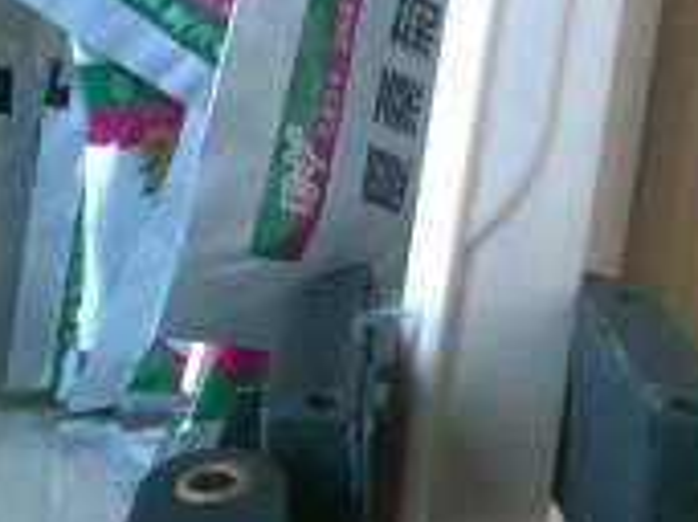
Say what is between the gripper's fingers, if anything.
A cream-coloured plastic edge is between the gripper's fingers.
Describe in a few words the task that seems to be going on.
Gripping the edge of a container
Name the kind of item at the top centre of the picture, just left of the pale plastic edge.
A printed sachet
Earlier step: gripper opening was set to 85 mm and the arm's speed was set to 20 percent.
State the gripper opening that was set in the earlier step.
85 mm
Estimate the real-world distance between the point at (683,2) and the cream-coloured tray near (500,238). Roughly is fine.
~80 mm
